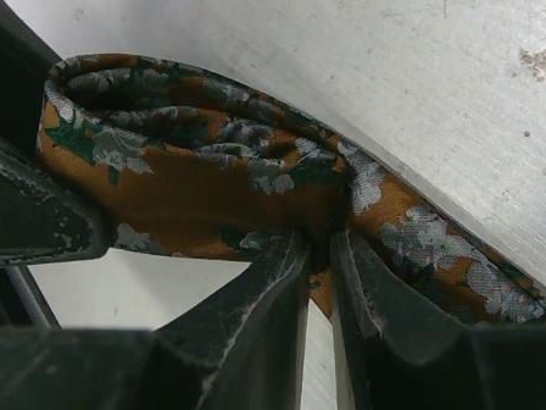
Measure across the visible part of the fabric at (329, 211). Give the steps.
Physical size: about 12.3 cm
Endpoints: (42, 120), (520, 272)
Size in pixels = sqrt((520 - 42)^2 + (272 - 120)^2) = 502 px
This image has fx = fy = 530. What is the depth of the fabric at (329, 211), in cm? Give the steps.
Depth = focal length * physical size / size in pixels = 530 * 12.3 / 502 = 13.0 cm
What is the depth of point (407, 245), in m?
0.13
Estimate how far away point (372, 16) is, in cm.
15.4
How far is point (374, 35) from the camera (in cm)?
15.3
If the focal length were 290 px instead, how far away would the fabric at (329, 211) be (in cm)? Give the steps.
Depth = focal length * physical size / size in pixels = 290 * 12.3 / 502 = 7.1 cm
